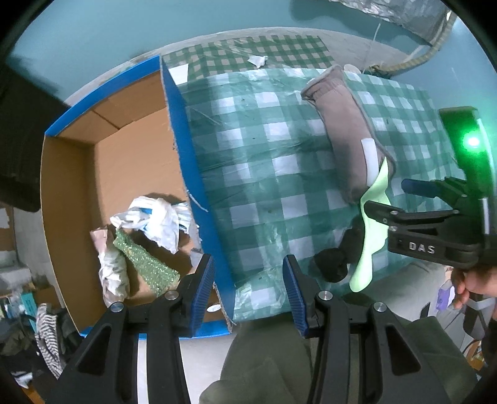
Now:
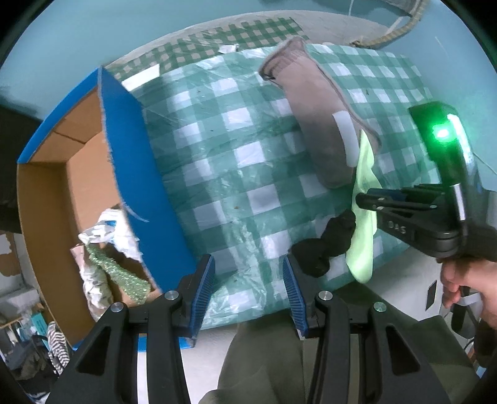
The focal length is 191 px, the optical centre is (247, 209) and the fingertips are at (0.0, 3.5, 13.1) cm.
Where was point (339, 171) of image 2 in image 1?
[359, 189]
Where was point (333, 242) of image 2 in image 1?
[348, 251]
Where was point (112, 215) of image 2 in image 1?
[147, 203]
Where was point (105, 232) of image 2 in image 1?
[139, 219]
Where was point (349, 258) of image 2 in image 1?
[358, 266]
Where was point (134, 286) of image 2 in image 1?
[162, 275]
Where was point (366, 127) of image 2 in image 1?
[385, 153]
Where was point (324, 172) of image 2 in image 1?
[347, 189]
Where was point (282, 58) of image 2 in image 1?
[324, 84]
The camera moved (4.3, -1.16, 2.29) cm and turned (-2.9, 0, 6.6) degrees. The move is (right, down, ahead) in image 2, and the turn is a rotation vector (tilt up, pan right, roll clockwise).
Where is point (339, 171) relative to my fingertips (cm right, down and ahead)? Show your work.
In image 1: (359, 189)
Lens distortion: too large to triangulate
Depth by eye ≈ 21.0 cm
Right of the camera ≈ 11.2 cm
Down from the camera ≈ -4.7 cm
From the fingertips = (right, down, depth) - fingertips = (11.2, -4.7, 21.0) - (0.0, 3.5, 13.1) = (11.2, -8.2, 7.9) cm
If I closed now, would that point be between the fingertips? no
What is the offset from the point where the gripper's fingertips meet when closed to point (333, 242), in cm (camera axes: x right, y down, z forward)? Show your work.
In image 1: (348, 251)
Lens distortion: too large to triangulate
Depth by eye ≈ 20.0 cm
Right of the camera ≈ 9.8 cm
Down from the camera ≈ 3.8 cm
From the fingertips = (right, down, depth) - fingertips = (9.8, 3.8, 20.0) - (0.0, 3.5, 13.1) = (9.8, 0.3, 6.9) cm
If I closed now, would that point be between the fingertips? no
